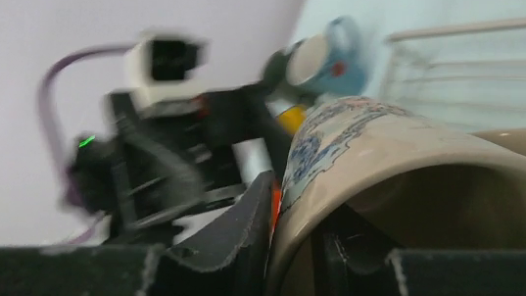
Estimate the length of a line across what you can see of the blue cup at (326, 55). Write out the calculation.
Actual size ~ 10.1 cm
Edges: (326, 26), (326, 92)
Size in the image = 92 - 26 = 66 px
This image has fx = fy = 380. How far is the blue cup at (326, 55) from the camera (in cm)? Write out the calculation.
Distance = focal length * actual size / size in the image = 380 * 10.1 / 66 = 58.2 cm
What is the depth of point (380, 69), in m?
0.595
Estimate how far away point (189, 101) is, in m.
0.328
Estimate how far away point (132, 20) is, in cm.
73.6
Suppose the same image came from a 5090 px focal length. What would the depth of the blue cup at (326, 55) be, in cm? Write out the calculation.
Distance = focal length * actual size / size in the image = 5090 * 10.1 / 66 = 778.9 cm
